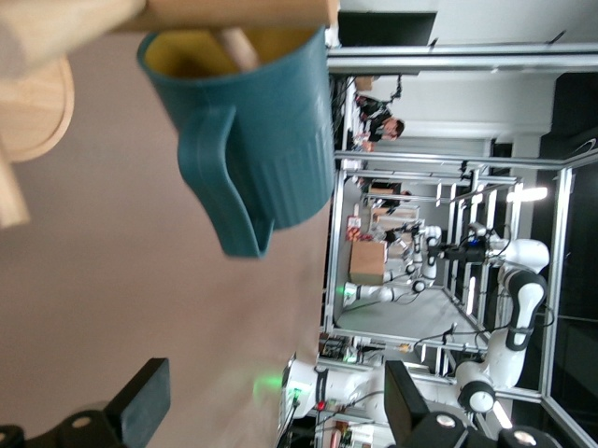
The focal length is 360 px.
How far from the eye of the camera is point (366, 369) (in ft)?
4.906

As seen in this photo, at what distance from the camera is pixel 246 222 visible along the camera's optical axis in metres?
0.161

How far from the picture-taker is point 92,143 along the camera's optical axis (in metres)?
0.388

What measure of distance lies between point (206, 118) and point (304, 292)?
148.3cm

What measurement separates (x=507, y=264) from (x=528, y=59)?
65.8 centimetres

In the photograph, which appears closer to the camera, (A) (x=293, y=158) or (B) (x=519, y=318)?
(A) (x=293, y=158)

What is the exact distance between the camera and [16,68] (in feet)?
0.248

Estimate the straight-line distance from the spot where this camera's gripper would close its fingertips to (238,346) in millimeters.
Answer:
745

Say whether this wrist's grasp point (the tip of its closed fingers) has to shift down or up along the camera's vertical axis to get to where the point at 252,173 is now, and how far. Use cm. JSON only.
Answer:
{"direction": "up", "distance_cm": 8.8}

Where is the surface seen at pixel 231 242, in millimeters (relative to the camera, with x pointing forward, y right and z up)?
(171, -33, -7)

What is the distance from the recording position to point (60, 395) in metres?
0.376

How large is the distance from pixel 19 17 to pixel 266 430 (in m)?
1.306

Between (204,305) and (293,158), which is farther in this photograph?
(204,305)

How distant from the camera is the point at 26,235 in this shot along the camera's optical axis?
326mm

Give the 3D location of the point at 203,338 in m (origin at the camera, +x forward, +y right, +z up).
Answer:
(0.677, -0.185, -0.207)

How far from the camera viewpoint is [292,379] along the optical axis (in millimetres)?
1328

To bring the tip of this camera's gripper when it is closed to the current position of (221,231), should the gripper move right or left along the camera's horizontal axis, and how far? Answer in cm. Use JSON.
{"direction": "left", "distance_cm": 2.7}

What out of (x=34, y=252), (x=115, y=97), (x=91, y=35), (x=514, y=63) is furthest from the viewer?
(x=514, y=63)

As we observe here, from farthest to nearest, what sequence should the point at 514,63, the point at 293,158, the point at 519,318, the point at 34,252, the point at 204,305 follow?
1. the point at 519,318
2. the point at 514,63
3. the point at 204,305
4. the point at 34,252
5. the point at 293,158

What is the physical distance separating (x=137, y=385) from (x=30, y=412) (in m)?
0.323

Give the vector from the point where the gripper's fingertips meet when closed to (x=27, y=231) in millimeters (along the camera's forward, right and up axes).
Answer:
(161, -239, 60)

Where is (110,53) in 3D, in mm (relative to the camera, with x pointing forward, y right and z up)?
(402, -214, 196)

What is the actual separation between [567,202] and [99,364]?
81.41 inches

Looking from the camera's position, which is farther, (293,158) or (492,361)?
(492,361)

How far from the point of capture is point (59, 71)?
0.331m

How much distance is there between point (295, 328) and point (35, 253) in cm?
122.6

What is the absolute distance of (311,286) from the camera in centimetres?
172.9
